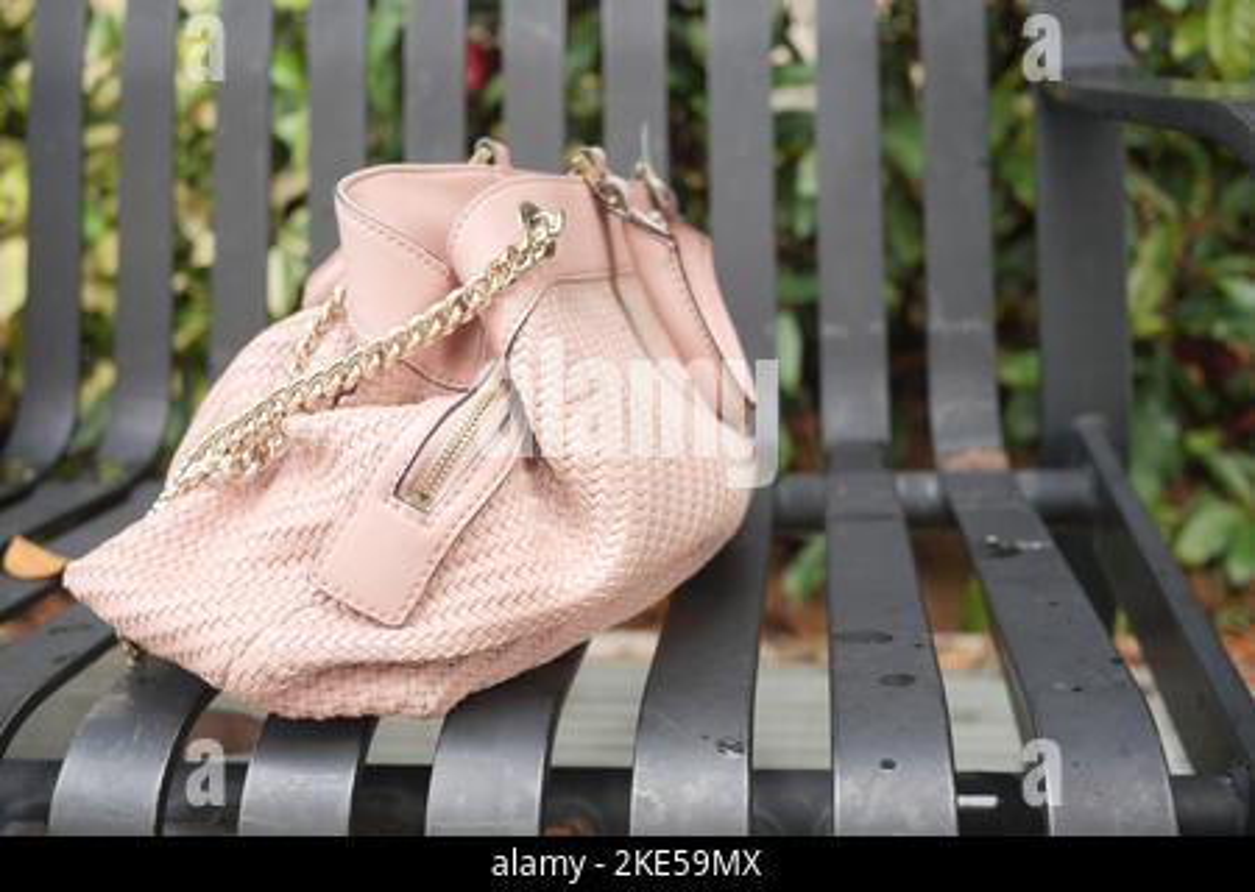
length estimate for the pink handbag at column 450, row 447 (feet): 1.1
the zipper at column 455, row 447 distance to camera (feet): 4.0
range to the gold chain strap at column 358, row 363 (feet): 4.2
